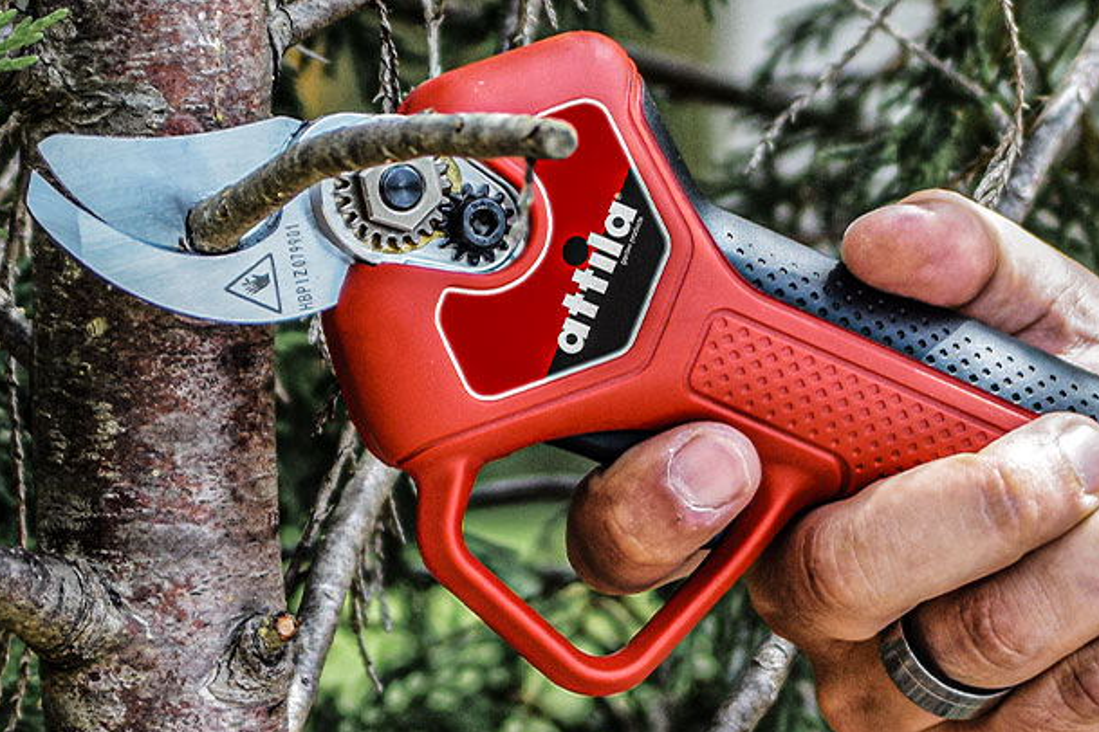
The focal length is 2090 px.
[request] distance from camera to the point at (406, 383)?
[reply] 320 millimeters
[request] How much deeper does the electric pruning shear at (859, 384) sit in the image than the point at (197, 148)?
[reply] 66 millimeters
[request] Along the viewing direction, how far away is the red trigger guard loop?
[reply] 342 millimeters
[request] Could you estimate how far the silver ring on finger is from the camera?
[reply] 381 millimeters
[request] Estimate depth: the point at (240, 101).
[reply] 298 millimeters
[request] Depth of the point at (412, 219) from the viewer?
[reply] 310 millimeters
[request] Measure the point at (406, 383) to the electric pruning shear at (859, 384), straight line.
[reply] 81 millimeters
